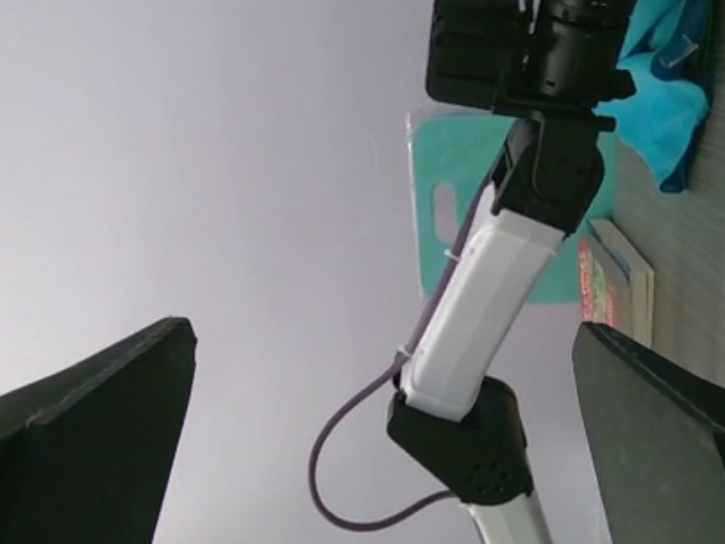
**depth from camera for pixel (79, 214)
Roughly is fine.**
Somewhere near 0.96 m.

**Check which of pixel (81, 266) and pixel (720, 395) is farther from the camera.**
Pixel (81, 266) is deeper.

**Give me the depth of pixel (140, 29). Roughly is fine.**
The camera is 0.88 m from pixel (140, 29).

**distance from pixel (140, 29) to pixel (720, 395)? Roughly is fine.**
About 0.90 m, straight-line.

